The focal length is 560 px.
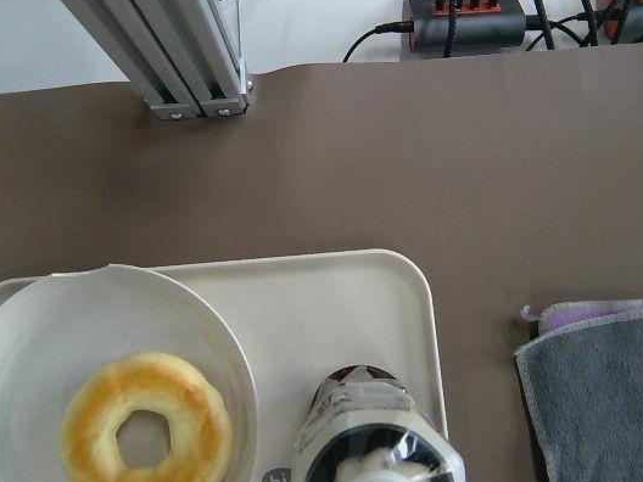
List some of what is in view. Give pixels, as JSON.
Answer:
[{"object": "bottle", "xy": [373, 471]}]

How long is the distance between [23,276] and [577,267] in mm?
373

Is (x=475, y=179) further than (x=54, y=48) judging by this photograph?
No

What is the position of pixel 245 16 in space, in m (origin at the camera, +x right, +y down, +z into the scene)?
(-0.071, -0.209, 0.516)

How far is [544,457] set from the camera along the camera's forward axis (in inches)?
13.80

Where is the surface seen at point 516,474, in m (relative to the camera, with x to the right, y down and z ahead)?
(0.122, 0.146, 0.359)

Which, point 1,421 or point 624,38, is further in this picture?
point 624,38

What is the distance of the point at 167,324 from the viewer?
14.39 inches

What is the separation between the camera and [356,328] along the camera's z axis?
1.218 ft

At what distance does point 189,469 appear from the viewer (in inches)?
13.14

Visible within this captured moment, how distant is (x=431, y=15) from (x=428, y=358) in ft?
0.965

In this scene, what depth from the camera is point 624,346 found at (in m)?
0.359

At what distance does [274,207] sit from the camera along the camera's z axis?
385mm

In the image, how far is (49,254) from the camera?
1.259ft

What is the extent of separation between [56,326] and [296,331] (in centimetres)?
15.8

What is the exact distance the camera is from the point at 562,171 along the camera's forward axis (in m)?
0.384

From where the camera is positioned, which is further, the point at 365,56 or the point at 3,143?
the point at 365,56

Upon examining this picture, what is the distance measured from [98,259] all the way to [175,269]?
56mm
